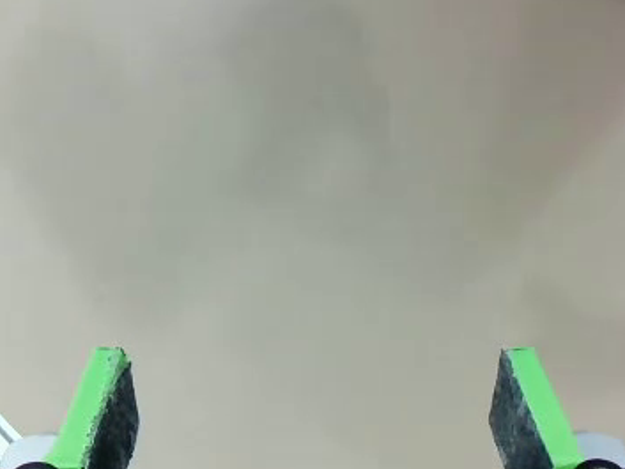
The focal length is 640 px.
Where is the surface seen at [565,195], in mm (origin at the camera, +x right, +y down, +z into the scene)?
(168, -25, 402)

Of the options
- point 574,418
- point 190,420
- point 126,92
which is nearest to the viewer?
point 574,418

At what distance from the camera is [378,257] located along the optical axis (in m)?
0.41

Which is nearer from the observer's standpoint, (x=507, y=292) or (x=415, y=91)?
(x=507, y=292)

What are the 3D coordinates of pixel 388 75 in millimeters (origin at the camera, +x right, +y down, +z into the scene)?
(53, -112, 438)

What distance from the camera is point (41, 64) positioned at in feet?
1.57

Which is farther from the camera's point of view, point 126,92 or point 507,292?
point 126,92

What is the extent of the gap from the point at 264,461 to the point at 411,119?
0.25m

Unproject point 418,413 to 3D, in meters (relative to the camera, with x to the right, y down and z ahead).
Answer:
(0.067, 0.113, 0.390)

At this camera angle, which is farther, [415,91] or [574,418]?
[415,91]

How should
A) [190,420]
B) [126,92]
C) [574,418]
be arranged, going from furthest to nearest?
[126,92], [190,420], [574,418]

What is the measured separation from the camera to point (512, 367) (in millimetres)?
125

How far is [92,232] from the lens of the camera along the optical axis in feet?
1.48

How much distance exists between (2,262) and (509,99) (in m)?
0.40

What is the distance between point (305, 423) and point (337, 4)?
0.30 metres

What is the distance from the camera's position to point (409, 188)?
1.378 feet

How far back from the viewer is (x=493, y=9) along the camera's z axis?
43.7cm

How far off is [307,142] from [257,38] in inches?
3.69

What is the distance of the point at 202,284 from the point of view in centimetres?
42.9

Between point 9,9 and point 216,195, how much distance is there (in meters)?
0.27

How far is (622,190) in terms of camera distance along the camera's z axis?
39.6cm

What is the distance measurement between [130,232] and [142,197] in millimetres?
27

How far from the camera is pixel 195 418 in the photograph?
0.41 m
